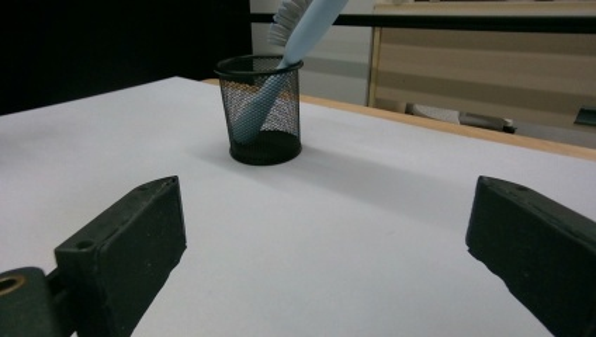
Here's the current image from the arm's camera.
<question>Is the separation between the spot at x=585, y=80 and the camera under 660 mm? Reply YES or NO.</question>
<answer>NO</answer>
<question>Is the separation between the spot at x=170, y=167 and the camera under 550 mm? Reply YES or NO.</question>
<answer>YES</answer>
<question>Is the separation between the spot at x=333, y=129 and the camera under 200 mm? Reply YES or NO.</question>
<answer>NO</answer>
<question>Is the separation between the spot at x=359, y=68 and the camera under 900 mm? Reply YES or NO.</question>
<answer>NO</answer>
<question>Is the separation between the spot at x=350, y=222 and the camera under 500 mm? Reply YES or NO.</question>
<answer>YES</answer>
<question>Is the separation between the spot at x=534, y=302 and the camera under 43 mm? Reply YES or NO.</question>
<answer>NO</answer>
